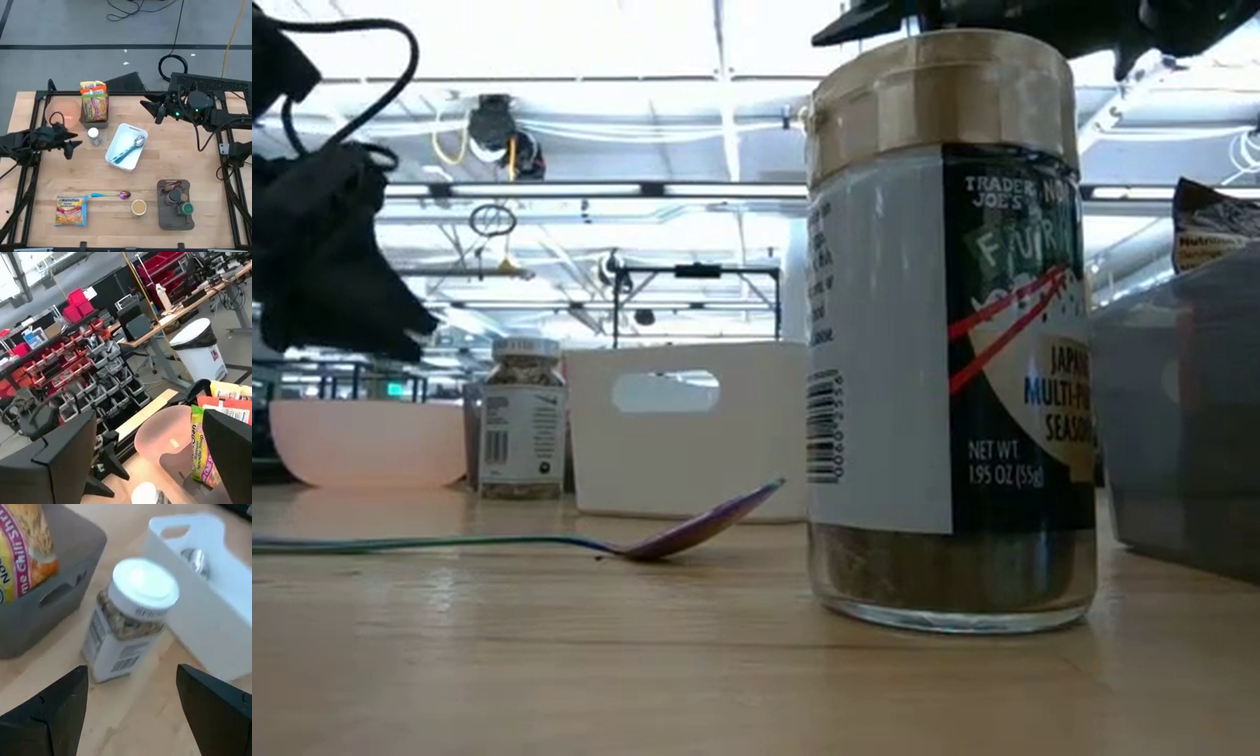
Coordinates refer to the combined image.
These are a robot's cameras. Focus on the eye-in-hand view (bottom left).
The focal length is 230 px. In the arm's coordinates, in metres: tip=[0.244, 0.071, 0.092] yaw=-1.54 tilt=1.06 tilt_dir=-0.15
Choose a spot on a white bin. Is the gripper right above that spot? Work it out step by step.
White bin: pixel (234, 624)
Where the gripper would land: (86, 730)
Error right in the image: about 0.116 m
Error up in the image: about 0.080 m
Image right, in the arm's axes = (cos(yaw), sin(yaw)) = (cos(-1.54), sin(-1.54)) = (0.031, -1.000)
Image up, in the arm's axes = (-sin(yaw), cos(yaw)) = (1.000, 0.031)
Move = error right * image right + error up * image up = 0.116 * (0.031, -1.000) + 0.080 * (1.000, 0.031) = (0.084, -0.114) m
Target = tip + move = (0.244, 0.071) + (0.084, -0.114) = (0.328, -0.043) m
Distance to move = sqrt(0.084^2 + (-0.114)^2) = 0.142 m
Lined up (within 0.02 m)? 0.142 >= 0.02, so no
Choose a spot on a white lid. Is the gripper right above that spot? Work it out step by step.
White lid: pixel (145, 579)
Where the gripper would land: (86, 730)
Error right in the image: about 0.011 m
Error up in the image: about 0.064 m
Image right, in the arm's axes = (cos(yaw), sin(yaw)) = (cos(-1.54), sin(-1.54)) = (0.031, -1.000)
Image up, in the arm's axes = (-sin(yaw), cos(yaw)) = (1.000, 0.031)
Move = error right * image right + error up * image up = 0.011 * (0.031, -1.000) + 0.064 * (1.000, 0.031) = (0.064, -0.009) m
Target = tip + move = (0.244, 0.071) + (0.064, -0.009) = (0.308, 0.062) m
Distance to move = sqrt(0.064^2 + (-0.009)^2) = 0.065 m
Lined up (within 0.02 m)? 0.065 >= 0.02, so no
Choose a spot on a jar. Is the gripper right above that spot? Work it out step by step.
Jar: pixel (124, 624)
Where the gripper would land: (86, 730)
Error right in the image: about 0.004 m
Error up in the image: about 0.045 m
Image right, in the arm's axes = (cos(yaw), sin(yaw)) = (cos(-1.54), sin(-1.54)) = (0.031, -1.000)
Image up, in the arm's axes = (-sin(yaw), cos(yaw)) = (1.000, 0.031)
Move = error right * image right + error up * image up = 0.004 * (0.031, -1.000) + 0.045 * (1.000, 0.031) = (0.045, -0.003) m
Target = tip + move = (0.244, 0.071) + (0.045, -0.003) = (0.289, 0.068) m
Distance to move = sqrt(0.045^2 + (-0.003)^2) = 0.045 m
Lined up (within 0.02 m)? 0.045 >= 0.02, so no
